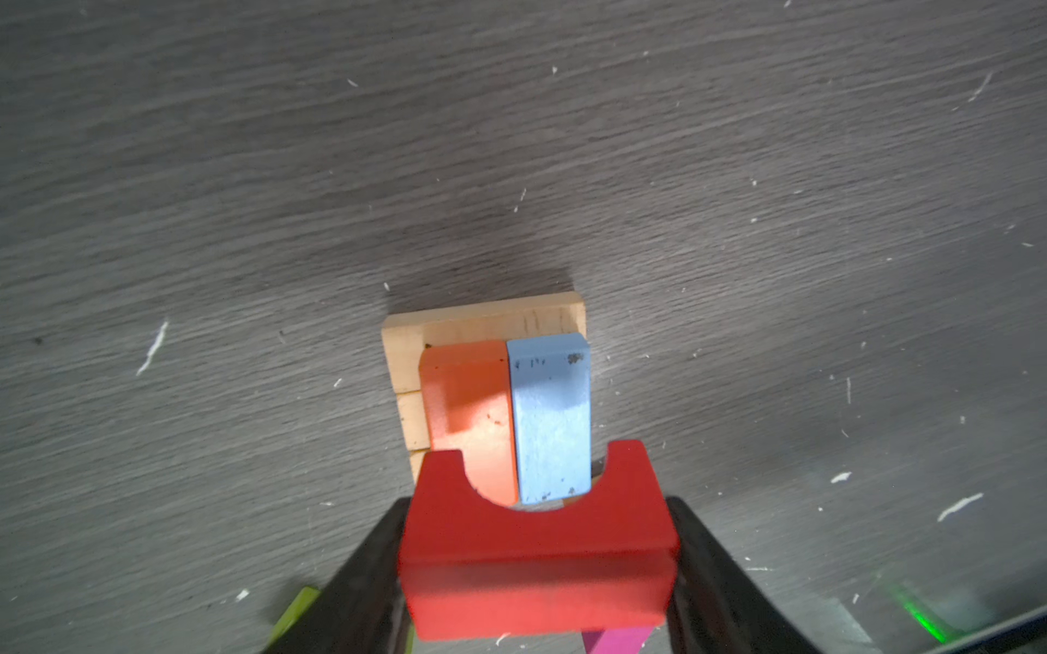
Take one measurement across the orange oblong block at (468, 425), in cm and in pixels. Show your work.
Real size ≈ 2.9 cm
Edge pixels: (429, 429), (512, 421)
Size in pixels = √((512 - 429)² + (429 - 421)²) = 83 px
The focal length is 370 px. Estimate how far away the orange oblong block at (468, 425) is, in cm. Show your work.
Depth = focal length · real size / size in pixels = 370 · 2.9 / 83 = 12.9 cm
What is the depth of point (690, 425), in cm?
18.4
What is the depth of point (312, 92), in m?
0.117
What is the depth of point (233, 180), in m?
0.120
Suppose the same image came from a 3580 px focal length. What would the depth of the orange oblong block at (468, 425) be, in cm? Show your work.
Depth = focal length · real size / size in pixels = 3580 · 2.9 / 83 = 125.1 cm
